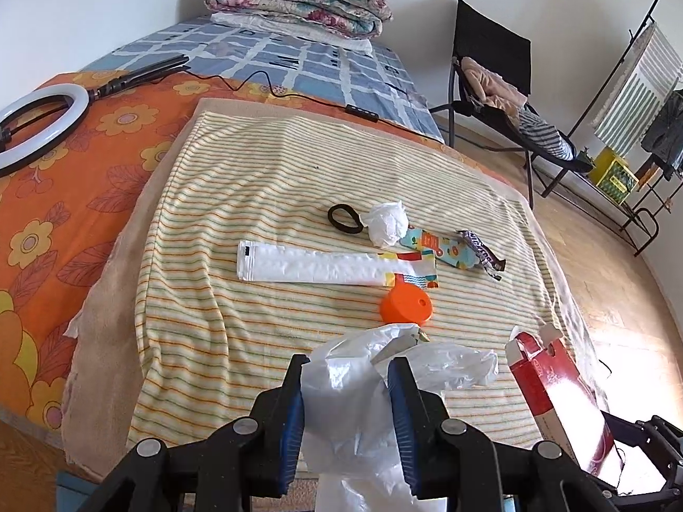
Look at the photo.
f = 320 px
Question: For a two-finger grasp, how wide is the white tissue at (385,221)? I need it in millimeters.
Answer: 45 mm

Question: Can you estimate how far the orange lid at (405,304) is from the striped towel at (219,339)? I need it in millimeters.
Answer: 161 mm

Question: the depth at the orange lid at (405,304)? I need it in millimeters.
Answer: 286 mm

